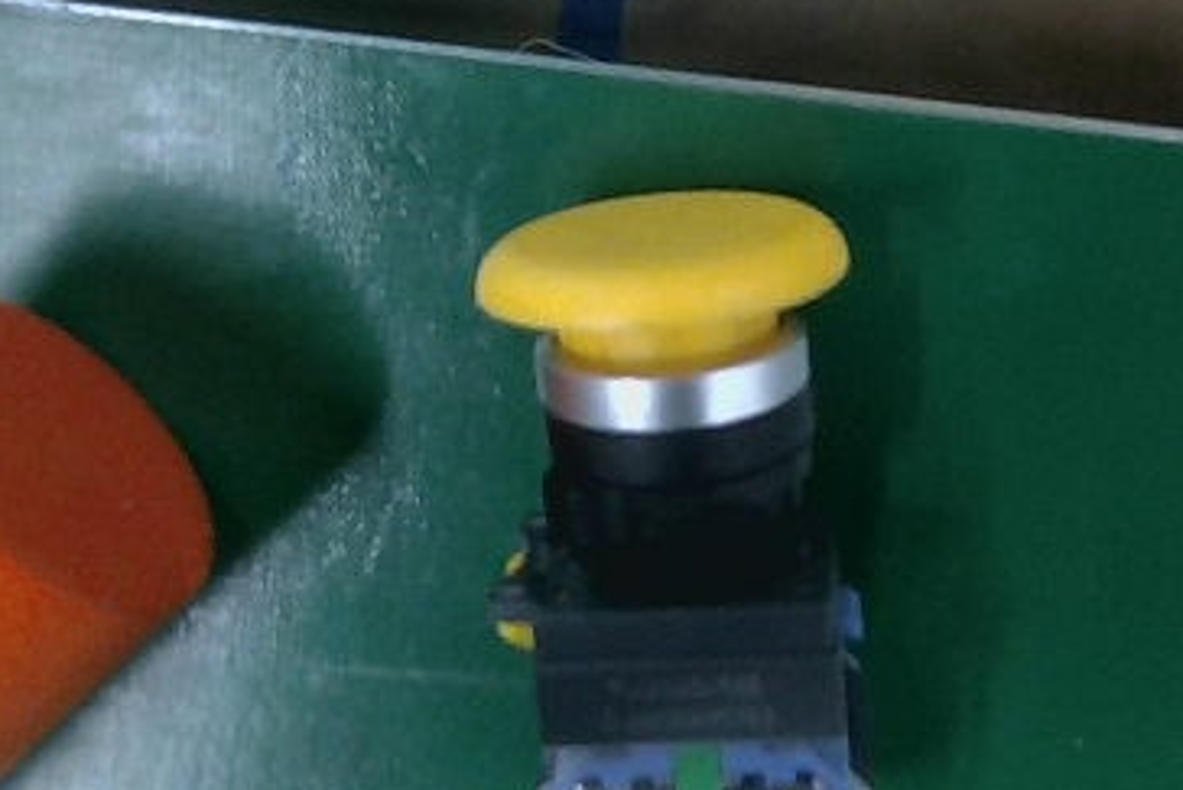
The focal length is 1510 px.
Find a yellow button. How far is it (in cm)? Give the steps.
Pixel: (661, 281)
Opposite edges: (479, 282), (833, 282)
Apparent size = 833 − 479 = 354 px
Actual size ≈ 3.7 cm
Distance from the camera = focal length × actual size ÷ apparent size = 1510 × 3.7 ÷ 354 = 15.8 cm
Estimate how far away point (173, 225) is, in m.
0.180
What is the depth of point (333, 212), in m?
0.179
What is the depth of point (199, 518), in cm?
17.8
